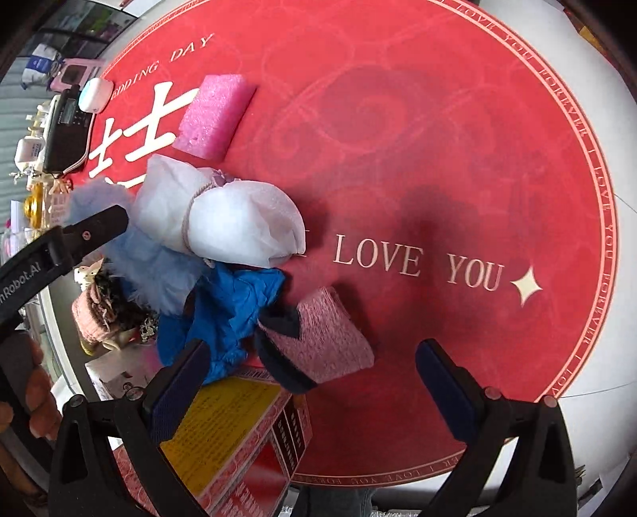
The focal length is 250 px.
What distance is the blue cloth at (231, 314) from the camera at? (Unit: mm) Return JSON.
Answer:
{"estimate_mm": 163}
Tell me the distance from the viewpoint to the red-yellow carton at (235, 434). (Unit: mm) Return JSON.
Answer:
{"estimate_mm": 113}
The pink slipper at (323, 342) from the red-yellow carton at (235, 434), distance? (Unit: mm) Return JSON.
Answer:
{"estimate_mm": 75}
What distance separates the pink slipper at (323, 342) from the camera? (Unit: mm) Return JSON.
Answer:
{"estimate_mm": 128}
